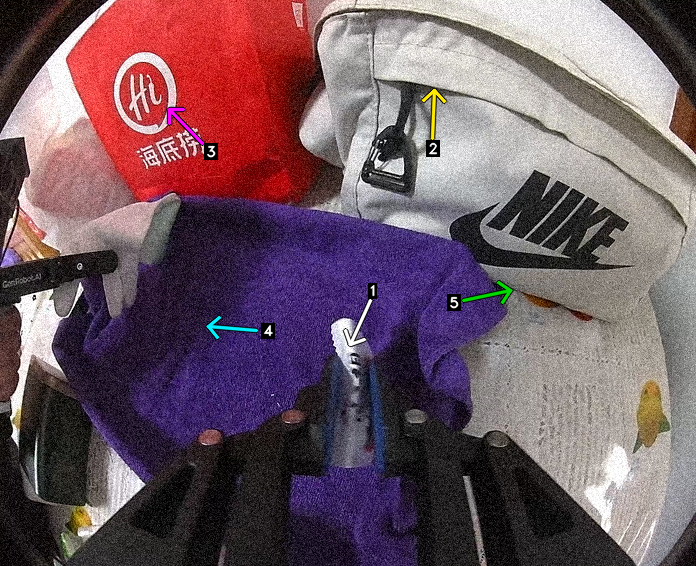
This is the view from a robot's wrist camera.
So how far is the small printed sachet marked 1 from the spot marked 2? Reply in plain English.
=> The 3D distance between the small printed sachet marked 1 and the spot marked 2 comes to 13.3 centimetres.
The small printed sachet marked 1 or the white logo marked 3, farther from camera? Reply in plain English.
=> Checking the small printed sachet marked 1 against the white logo marked 3, the farther from the camera turns out to be the white logo.
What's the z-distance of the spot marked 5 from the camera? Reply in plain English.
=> The scene depth at the spot marked 5 is 18.0 centimetres.
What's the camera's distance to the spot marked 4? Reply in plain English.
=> In camera coordinates, the spot marked 4 has a depth of 17.4 centimetres.
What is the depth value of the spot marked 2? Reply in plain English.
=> The z-distance from the camera to the spot marked 2 is 10.3 centimetres.
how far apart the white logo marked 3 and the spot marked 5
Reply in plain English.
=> As the crow flies, the white logo marked 3 to the spot marked 5 is 30.9 centimetres.
